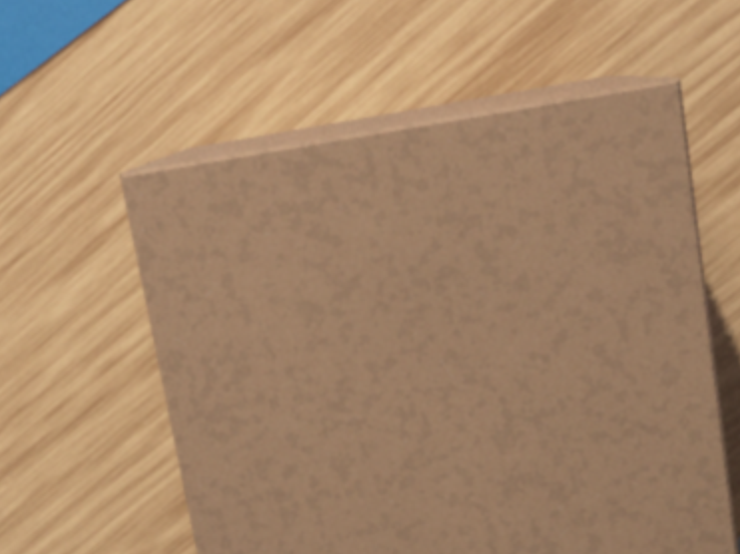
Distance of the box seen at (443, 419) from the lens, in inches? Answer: 8.3 in
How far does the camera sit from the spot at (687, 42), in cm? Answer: 26.3 cm
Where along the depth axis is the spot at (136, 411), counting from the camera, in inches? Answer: 11.2 in
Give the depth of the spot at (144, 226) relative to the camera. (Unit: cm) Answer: 20.5 cm
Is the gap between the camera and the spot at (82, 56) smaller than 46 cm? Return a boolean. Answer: True
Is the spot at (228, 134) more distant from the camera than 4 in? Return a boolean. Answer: True
